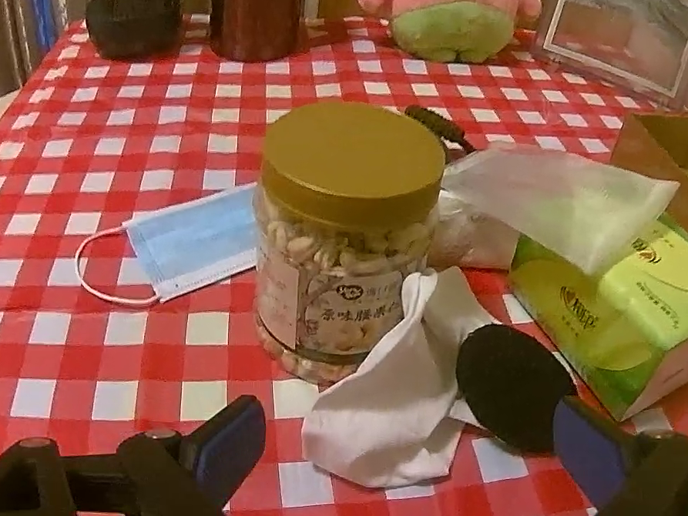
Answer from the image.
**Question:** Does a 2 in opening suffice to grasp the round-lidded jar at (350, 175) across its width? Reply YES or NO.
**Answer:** NO

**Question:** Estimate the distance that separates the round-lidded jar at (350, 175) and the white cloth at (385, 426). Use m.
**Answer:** 0.122 m

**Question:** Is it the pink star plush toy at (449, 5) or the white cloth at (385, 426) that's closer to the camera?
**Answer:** the white cloth

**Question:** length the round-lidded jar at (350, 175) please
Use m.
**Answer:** 0.161 m

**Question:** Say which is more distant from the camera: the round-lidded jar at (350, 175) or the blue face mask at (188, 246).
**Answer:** the blue face mask

